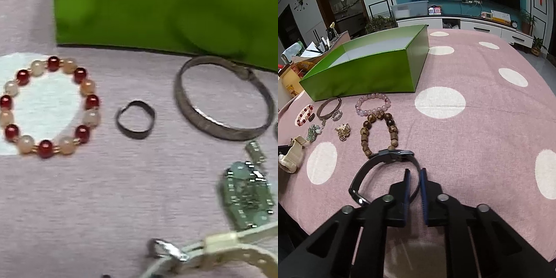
What is the distance between the green pendant near (244, 190) and the cream watch near (255, 269), measured point to point? Round it. Write numbers in words.
=> Four centimetres.
How far is point (2, 242) from me, looking through this camera? Round it. Write numbers in words.
=> Twelve centimetres.
Is point (186, 55) more distant from the camera than 40 centimetres? Write 1 for yes and 0 for no.
=> 0
In terms of distance to the camera, which is greater: point (60, 18) or the green pendant near (244, 190)?
=> Point (60, 18).
What's the distance between point (2, 242) and point (60, 18)? Round it. Write numbers in words.
=> Twelve centimetres.
How much distance lies between point (169, 155) and point (98, 211), point to point? Round it. Write numbers in words.
=> Four centimetres.
